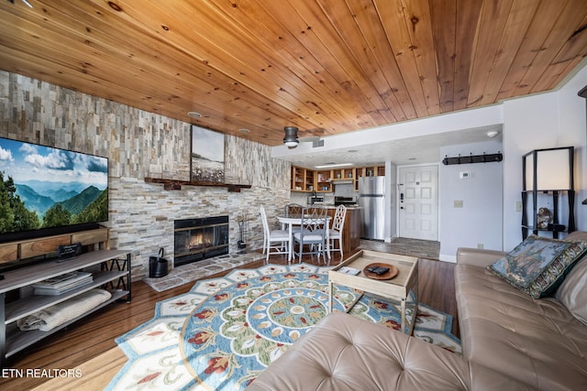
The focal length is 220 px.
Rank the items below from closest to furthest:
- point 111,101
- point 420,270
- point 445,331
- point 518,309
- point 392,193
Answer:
point 518,309 < point 445,331 < point 111,101 < point 420,270 < point 392,193

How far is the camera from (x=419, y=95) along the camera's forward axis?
2.48 meters

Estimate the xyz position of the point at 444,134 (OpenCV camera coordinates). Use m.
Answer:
(2.18, -0.89, 3.15)

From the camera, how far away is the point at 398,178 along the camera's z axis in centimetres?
618

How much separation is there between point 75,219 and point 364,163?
18.5 ft

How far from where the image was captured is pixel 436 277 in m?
3.08

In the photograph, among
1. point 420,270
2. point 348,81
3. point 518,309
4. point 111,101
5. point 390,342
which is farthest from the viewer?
point 420,270

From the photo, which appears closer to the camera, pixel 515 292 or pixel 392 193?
pixel 515 292

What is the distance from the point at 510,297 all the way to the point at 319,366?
149cm

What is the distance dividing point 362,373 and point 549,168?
2.87 metres

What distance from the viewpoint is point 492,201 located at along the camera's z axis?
3.54 metres

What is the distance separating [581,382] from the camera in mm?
807

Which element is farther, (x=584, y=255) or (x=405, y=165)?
(x=405, y=165)

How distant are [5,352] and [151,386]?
1.03m

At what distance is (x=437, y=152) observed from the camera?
4402 millimetres

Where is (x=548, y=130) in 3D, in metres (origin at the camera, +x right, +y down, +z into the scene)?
(2.87, -0.73, 2.45)

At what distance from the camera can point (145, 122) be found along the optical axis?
3018 mm

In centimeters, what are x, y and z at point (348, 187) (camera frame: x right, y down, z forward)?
(179, -27, 704)

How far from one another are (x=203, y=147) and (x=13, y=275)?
102 inches

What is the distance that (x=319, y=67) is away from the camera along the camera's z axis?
193 centimetres

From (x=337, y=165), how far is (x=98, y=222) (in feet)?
17.3

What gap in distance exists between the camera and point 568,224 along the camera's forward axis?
87.8 inches

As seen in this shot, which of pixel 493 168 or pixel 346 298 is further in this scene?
pixel 493 168
